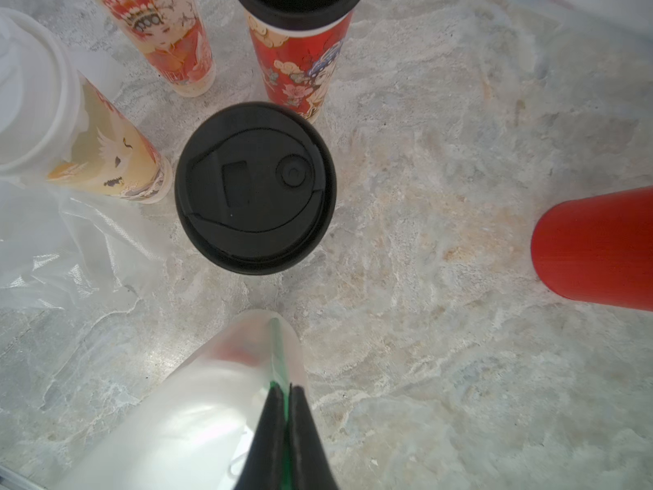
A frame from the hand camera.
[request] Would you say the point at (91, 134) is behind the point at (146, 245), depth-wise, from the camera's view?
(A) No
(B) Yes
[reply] A
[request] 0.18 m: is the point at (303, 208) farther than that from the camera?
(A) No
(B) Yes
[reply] A
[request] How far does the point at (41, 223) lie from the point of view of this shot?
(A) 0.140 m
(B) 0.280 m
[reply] B
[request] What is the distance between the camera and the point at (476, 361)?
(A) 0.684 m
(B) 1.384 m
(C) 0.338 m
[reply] C
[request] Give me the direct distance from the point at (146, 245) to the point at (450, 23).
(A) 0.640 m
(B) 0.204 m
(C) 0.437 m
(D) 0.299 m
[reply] C
